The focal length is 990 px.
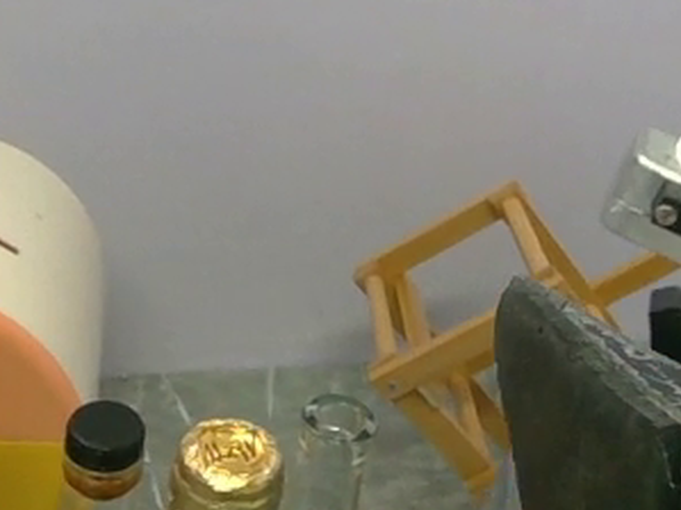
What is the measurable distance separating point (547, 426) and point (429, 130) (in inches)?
25.42

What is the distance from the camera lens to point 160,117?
2.208 feet

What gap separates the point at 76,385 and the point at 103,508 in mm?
101

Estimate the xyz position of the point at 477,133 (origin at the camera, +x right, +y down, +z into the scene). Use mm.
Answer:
(106, -97, 777)

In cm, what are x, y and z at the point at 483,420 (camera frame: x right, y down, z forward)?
(8.5, 9.8, 61.1)

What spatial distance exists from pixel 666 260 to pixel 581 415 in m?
0.61

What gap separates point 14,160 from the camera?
543 millimetres

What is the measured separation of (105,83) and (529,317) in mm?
560

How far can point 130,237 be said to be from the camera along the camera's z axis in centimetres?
71.7

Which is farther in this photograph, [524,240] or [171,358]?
[171,358]

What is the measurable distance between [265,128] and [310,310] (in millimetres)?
175

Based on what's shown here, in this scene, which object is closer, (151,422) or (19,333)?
(19,333)

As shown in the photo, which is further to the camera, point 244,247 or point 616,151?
point 616,151

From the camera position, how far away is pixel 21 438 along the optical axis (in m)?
0.45

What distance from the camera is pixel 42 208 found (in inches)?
20.75

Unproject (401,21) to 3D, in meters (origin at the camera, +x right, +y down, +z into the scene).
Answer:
(0.043, -0.168, 0.700)

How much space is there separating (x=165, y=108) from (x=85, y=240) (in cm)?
14.7

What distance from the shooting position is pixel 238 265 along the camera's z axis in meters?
0.76

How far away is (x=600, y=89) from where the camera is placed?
31.41 inches

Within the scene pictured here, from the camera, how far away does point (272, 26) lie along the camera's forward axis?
666mm

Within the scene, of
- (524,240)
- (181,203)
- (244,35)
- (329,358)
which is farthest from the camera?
(329,358)

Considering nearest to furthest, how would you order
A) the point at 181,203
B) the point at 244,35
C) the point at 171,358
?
the point at 244,35 → the point at 181,203 → the point at 171,358

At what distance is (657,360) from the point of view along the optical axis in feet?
0.37
